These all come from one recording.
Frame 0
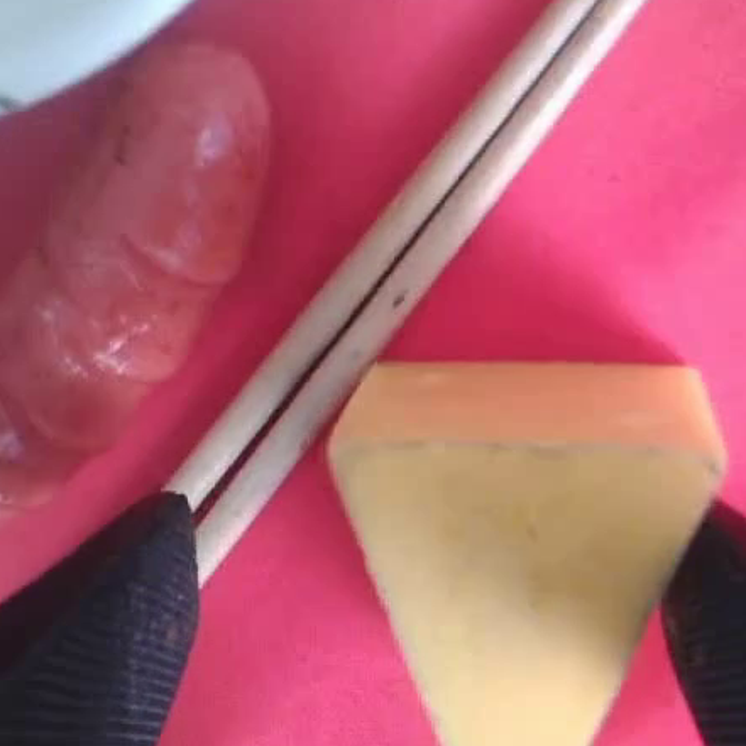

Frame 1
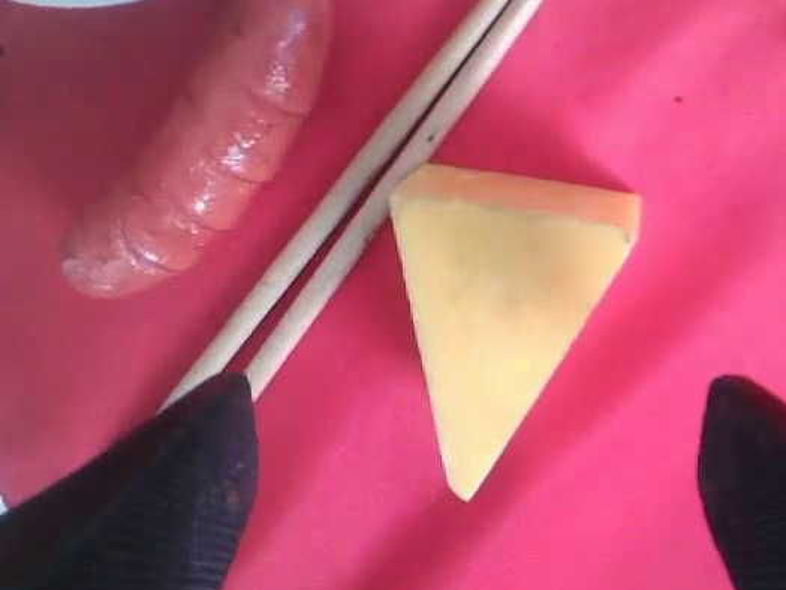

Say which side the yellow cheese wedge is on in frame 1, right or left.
right
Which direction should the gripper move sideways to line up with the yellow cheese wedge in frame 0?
right
